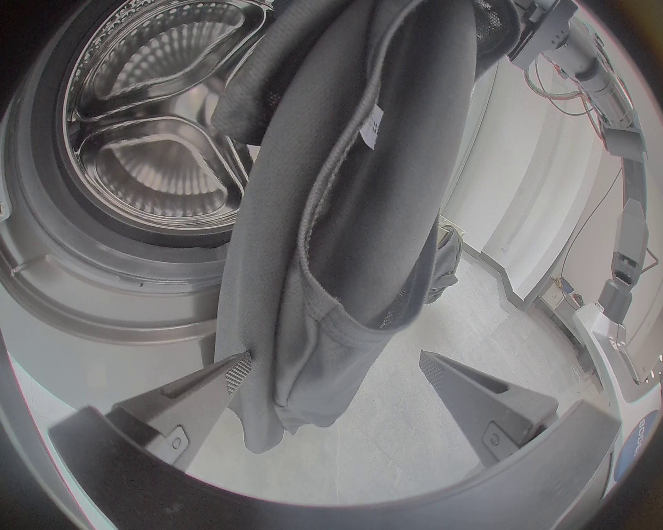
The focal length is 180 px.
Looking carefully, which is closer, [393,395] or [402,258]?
[402,258]

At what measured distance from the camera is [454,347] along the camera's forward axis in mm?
584

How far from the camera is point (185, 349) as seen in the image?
0.497 ft

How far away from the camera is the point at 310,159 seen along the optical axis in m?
0.06

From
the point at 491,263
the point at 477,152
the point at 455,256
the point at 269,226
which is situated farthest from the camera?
the point at 491,263

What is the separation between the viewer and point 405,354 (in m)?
0.51

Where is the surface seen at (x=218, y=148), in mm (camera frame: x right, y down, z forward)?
(-225, -233, 284)

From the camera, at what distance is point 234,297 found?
86 millimetres

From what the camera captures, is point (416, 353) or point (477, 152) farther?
point (477, 152)

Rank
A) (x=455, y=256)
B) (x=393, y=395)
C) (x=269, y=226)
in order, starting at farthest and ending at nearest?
(x=455, y=256) → (x=393, y=395) → (x=269, y=226)

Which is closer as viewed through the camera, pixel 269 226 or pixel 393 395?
pixel 269 226

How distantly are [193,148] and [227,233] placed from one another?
0.24m

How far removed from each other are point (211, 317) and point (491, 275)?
240.6 cm

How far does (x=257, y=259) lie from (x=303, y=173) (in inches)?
1.65

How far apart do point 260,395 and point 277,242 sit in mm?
116

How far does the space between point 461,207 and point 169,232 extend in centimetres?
247.0

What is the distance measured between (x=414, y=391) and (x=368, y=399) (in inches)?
5.87

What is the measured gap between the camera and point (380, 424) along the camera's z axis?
32.1cm

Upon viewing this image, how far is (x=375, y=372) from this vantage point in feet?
1.43

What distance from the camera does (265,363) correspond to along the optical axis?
0.330 ft

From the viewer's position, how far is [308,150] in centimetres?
6.1

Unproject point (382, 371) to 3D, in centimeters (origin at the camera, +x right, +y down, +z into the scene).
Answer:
(14.3, 29.4, 44.2)

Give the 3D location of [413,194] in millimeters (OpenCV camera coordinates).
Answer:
(34, -29, 67)
